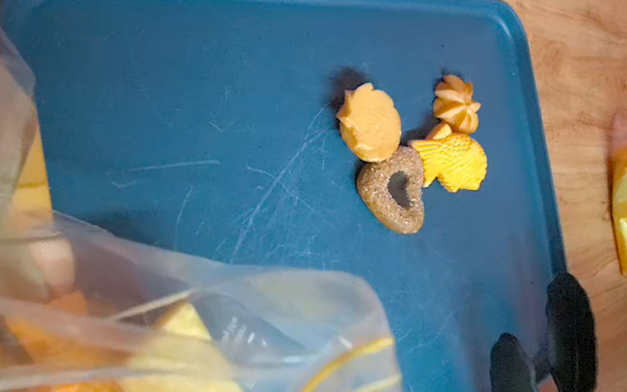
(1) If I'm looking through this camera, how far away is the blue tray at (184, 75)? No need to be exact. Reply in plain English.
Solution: Measured from the camera, the blue tray at (184, 75) is 9 inches away.
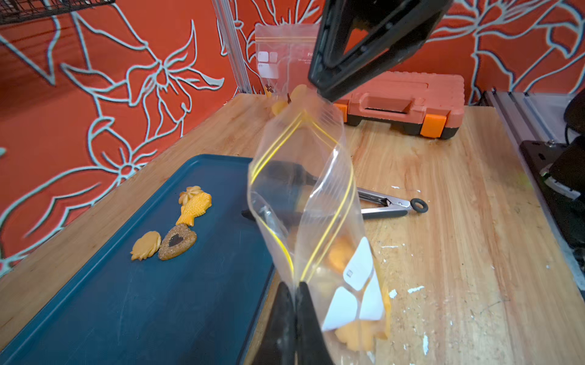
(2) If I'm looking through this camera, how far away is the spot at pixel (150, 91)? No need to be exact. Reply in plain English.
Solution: Measured from the camera, the spot at pixel (150, 91) is 20 inches away.
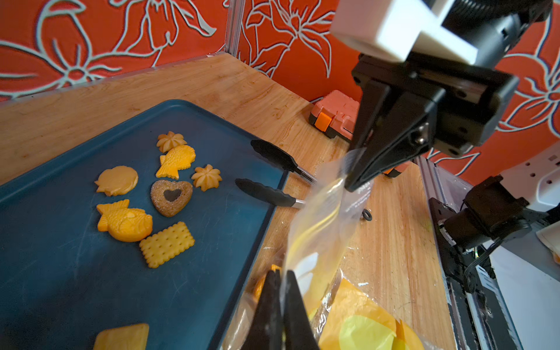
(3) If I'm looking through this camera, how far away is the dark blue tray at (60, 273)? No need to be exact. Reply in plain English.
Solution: Measured from the camera, the dark blue tray at (60, 273) is 7 inches away.
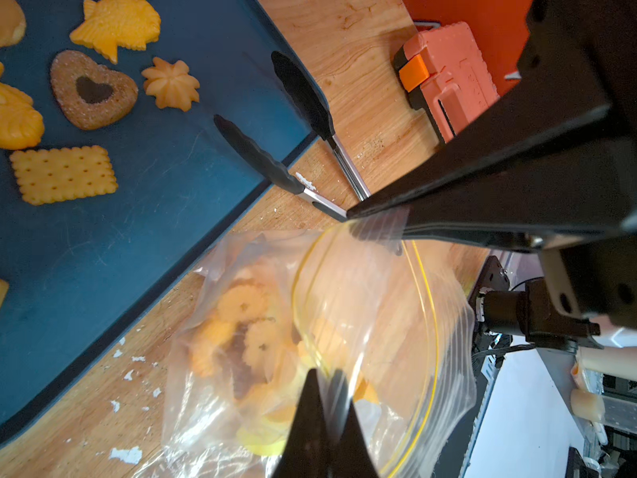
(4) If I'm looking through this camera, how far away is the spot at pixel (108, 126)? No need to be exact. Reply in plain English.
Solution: Measured from the camera, the spot at pixel (108, 126) is 8 inches away.
